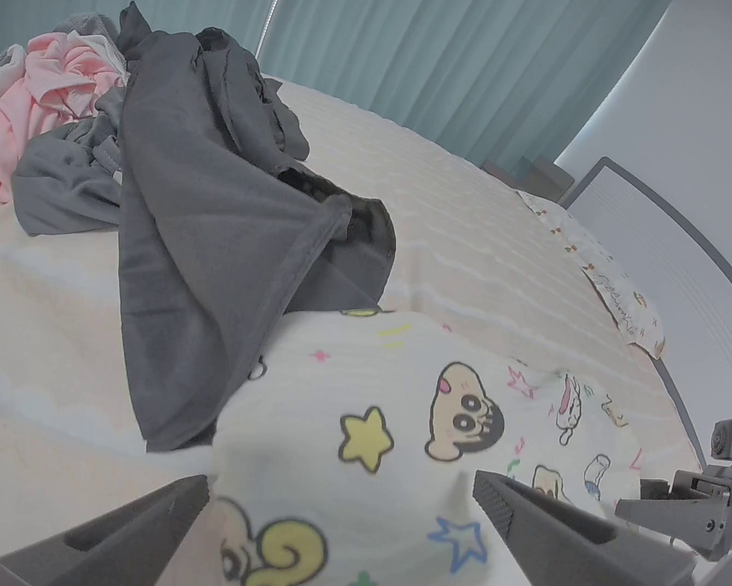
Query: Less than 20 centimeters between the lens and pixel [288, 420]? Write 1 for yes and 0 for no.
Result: 1
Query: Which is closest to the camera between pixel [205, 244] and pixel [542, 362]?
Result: Pixel [205, 244]
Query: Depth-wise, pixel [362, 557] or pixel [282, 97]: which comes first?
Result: Pixel [362, 557]
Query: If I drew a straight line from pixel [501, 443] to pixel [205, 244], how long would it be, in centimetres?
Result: ~15 centimeters
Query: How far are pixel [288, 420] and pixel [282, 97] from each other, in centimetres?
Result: ~79 centimeters
